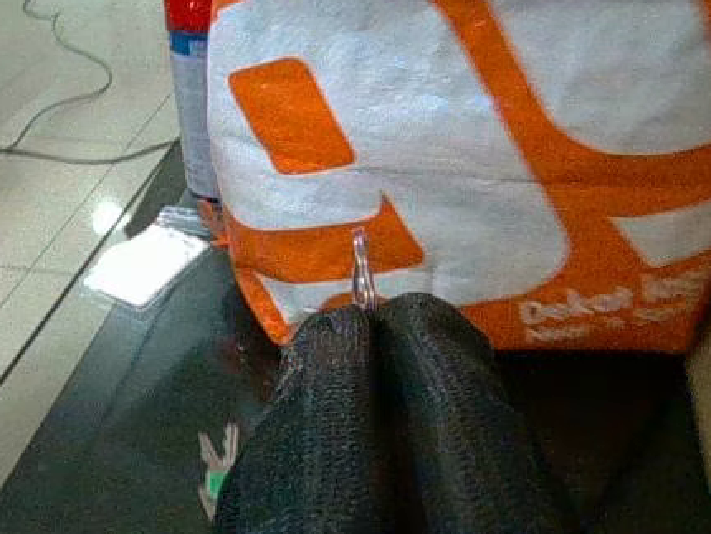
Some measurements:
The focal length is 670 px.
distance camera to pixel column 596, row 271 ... 0.310 m
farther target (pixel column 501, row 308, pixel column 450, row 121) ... pixel column 501, row 308
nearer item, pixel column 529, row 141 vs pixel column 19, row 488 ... pixel column 529, row 141
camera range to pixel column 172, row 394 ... 0.370 m
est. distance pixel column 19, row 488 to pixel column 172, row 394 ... 0.090 m
